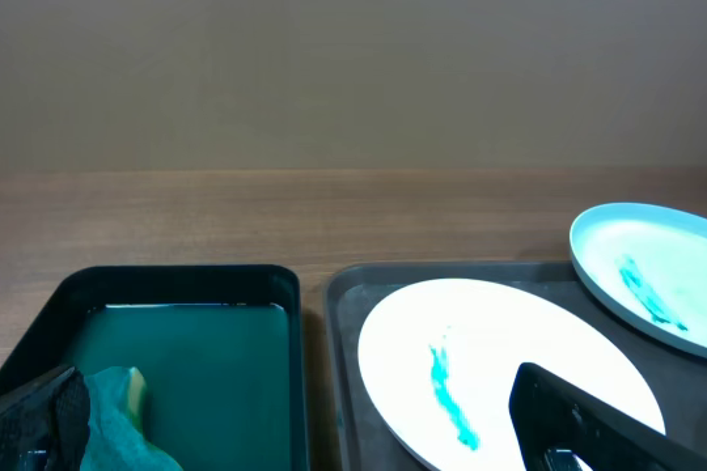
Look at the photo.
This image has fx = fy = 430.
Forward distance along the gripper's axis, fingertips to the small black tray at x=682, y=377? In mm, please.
That'd be 159 mm.
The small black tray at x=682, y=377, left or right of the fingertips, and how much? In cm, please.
I'd say 28 cm to the right.
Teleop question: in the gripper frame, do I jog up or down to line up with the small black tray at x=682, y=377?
Go down.
